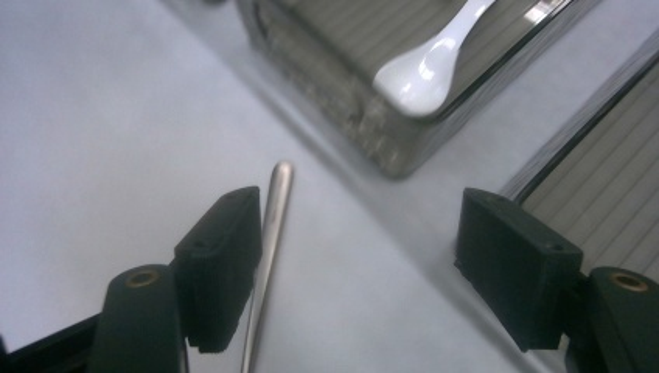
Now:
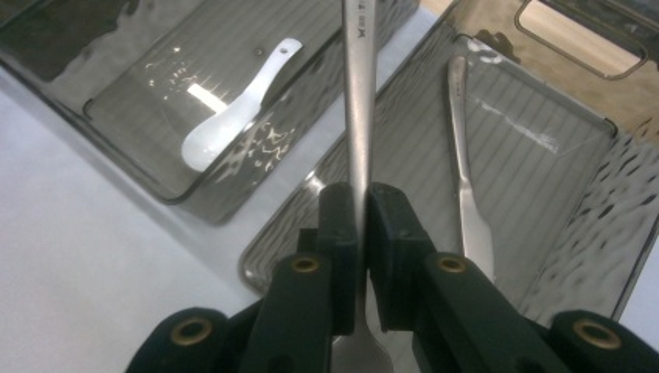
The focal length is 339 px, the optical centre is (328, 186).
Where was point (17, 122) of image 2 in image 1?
[185, 40]
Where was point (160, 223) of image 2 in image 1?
[329, 166]
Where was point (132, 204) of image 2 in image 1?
[298, 141]
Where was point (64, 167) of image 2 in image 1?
[228, 92]
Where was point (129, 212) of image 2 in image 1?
[295, 149]
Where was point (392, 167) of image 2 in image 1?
[606, 145]
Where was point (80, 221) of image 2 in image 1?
[240, 151]
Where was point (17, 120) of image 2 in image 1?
[185, 38]
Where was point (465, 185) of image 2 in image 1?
out of view
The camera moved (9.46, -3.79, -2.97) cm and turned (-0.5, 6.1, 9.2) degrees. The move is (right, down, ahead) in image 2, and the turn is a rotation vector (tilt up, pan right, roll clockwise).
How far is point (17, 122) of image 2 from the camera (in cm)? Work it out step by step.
Match in image 1: (185, 40)
Lens distortion: small
With the camera's turn undone = (185, 40) rotated by (0.5, -6.1, -9.2) degrees = (116, 57)
Disparity in x = 116 - 17 = 99 px
Pixels from centre = 116 - 328 = -212 px
Depth = (focal length * move right - pixels from centre * move ahead) / disparity = (339 * 9.46 - (-212) * (-2.97)) / 99 = (3206.94 - 629.64) / 99 = 2577.3 / 99 = 26.0 cm
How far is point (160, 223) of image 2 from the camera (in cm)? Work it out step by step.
Match in image 1: (329, 166)
Lens distortion: small
With the camera's turn undone = (329, 166) rotated by (0.5, -6.1, -9.2) degrees = (289, 166)
Disparity in x = 289 - 160 = 129 px
Pixels from centre = 289 - 328 = -39 px
Depth = (focal length * move right - pixels from centre * move ahead) / disparity = (339 * 9.46 - (-39) * (-2.97)) / 129 = (3206.94 - 115.83) / 129 = 3091.11 / 129 = 24.0 cm
